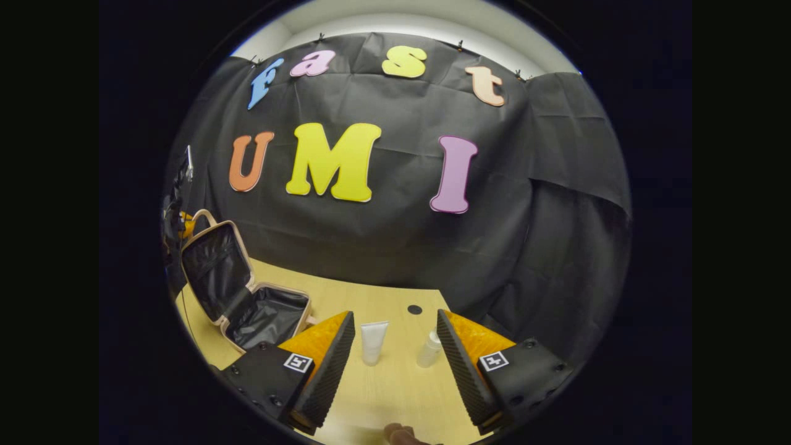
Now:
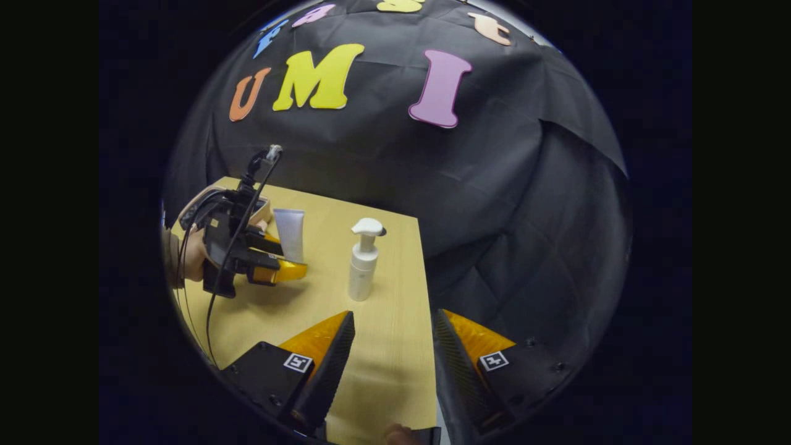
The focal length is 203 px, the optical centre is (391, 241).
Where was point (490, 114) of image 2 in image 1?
[490, 188]
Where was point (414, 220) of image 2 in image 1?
[437, 292]
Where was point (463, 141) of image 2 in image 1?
[471, 218]
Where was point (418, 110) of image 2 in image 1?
[438, 202]
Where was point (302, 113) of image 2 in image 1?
[323, 202]
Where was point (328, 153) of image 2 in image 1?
[355, 243]
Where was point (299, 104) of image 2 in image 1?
[318, 191]
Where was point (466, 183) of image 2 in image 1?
[477, 254]
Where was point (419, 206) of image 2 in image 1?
[439, 279]
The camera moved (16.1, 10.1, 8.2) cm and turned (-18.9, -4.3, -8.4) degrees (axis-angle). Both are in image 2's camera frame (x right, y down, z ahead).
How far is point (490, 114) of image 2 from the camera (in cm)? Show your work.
Match in image 1: (490, 188)
Lens distortion: too large to triangulate
Depth by eye ≈ 52.4 cm
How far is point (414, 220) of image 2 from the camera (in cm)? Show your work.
Match in image 1: (437, 292)
Lens distortion: too large to triangulate
Depth by eye ≈ 75.6 cm
